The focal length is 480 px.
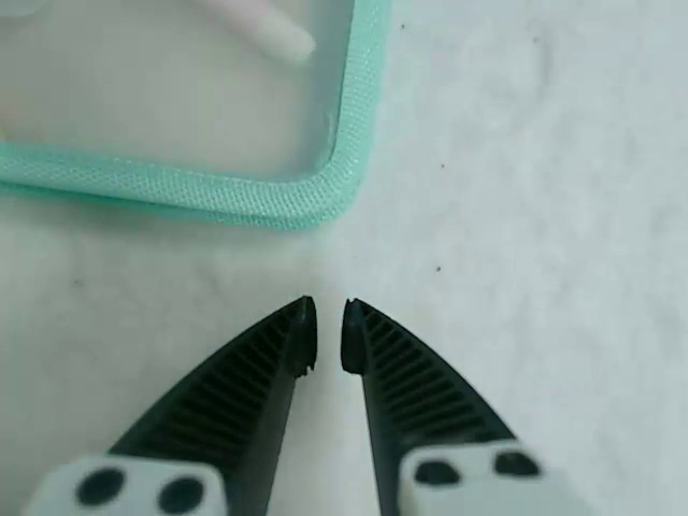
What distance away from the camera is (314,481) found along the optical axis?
0.16 m

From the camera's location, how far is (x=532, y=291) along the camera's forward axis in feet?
0.58

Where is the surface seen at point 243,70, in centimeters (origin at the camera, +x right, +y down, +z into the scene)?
(-3.8, -6.5, 16.9)

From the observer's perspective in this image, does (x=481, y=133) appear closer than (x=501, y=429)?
No

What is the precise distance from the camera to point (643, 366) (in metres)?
0.18

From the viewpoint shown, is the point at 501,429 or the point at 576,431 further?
the point at 576,431

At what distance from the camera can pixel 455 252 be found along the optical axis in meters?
0.18

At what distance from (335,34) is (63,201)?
4.34 inches

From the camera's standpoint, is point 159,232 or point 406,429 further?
point 159,232

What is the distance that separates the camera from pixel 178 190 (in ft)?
0.50

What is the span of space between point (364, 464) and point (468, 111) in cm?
13.2

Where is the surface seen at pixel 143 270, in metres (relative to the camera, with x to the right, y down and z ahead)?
(-0.072, 0.004, 0.166)

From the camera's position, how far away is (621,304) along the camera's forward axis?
17.8 centimetres

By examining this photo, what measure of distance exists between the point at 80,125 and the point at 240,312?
8.3 centimetres

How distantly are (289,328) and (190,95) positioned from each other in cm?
9.4

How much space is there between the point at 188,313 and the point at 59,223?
0.05 meters

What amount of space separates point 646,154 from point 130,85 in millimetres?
190

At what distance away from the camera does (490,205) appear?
0.18 meters

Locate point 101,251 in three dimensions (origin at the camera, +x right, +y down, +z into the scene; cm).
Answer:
(-8.6, -0.3, 16.5)

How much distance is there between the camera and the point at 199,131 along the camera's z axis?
16.7 cm

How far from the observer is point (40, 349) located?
162 millimetres
